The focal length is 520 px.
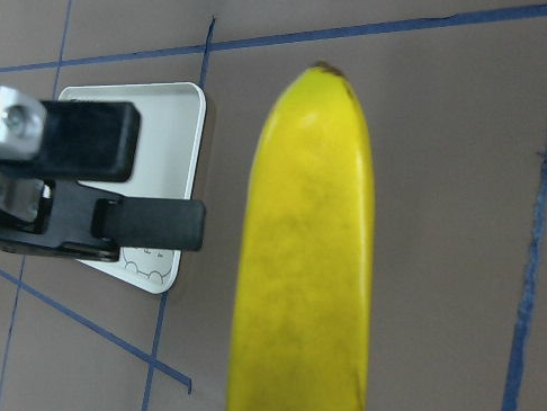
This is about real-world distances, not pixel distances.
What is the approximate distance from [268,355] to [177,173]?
1.762ft

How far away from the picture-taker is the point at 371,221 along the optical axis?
0.453 ft

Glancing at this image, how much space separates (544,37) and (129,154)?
338 mm

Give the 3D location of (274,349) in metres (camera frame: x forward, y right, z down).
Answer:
(0.133, 0.000, 0.036)

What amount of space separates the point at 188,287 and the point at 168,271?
4.0 cm

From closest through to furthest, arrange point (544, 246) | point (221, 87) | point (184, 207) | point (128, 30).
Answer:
point (184, 207) → point (544, 246) → point (221, 87) → point (128, 30)

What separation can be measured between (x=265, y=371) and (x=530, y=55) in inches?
14.35

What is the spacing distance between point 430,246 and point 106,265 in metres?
0.47

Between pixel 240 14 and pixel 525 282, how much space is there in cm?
42.2

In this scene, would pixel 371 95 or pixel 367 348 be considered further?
pixel 371 95

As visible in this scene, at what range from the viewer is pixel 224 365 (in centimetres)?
57.0

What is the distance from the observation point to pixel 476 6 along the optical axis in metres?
0.43

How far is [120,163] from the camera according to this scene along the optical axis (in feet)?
0.65

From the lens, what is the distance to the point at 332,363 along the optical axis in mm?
131

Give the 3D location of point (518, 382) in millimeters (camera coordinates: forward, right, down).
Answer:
(385, 173, 125)

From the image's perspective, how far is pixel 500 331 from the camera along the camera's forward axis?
0.40 meters

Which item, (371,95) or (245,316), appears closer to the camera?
(245,316)

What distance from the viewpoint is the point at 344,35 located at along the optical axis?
1.673ft

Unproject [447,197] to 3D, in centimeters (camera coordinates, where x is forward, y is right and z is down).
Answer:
(43.0, 14.0, -0.7)

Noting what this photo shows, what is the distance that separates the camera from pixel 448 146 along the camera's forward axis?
1.421 ft

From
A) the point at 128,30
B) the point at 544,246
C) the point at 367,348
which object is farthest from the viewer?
the point at 128,30

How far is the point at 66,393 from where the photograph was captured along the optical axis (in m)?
0.77
